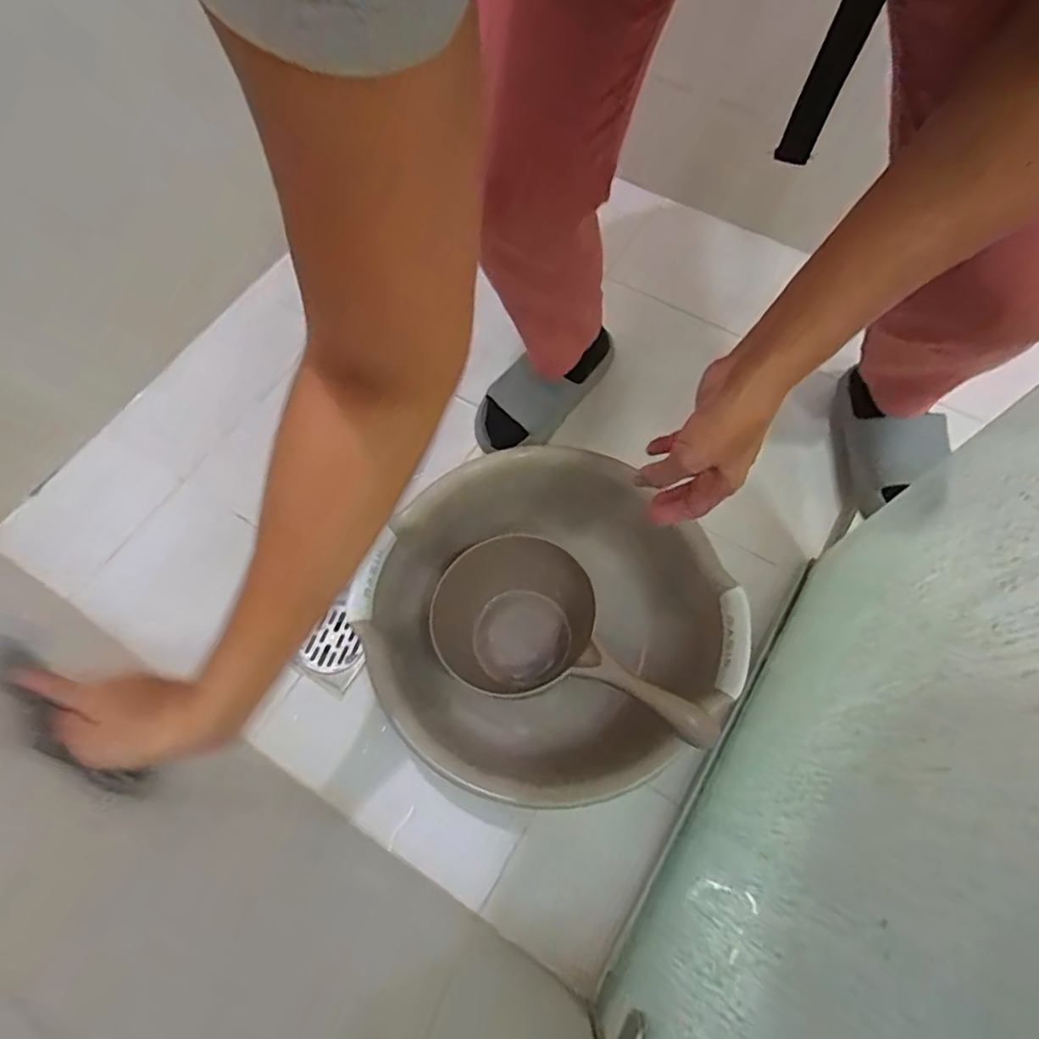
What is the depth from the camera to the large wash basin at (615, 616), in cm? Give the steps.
Edges: (353, 626), (751, 626)
Real size across the view ≈ 42.9 cm
Size in the image = 751 - 353 = 398 px
Focal length ≈ 590 px
Distance from the camera = focal length × real size / size in the image = 590 × 42.9 / 398 = 63.6 cm
